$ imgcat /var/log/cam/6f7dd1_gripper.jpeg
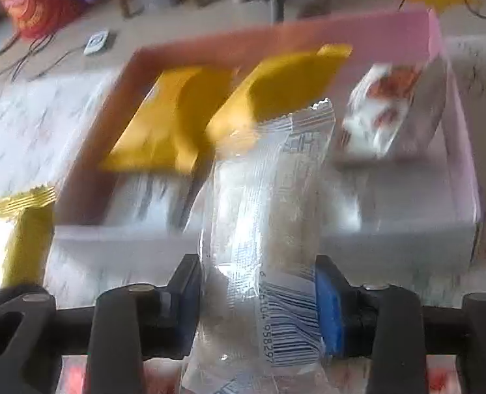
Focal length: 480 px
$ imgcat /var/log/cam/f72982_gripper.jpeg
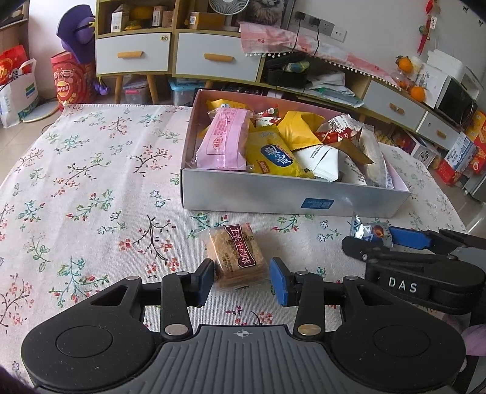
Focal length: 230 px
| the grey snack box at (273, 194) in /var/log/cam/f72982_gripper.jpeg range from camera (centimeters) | 19.5 |
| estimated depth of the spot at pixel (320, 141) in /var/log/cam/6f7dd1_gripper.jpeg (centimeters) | 15.8 |
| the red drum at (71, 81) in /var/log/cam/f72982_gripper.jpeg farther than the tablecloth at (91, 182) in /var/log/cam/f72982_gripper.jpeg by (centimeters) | 56.4 |
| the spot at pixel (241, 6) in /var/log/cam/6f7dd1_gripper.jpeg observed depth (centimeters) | 111.4 |
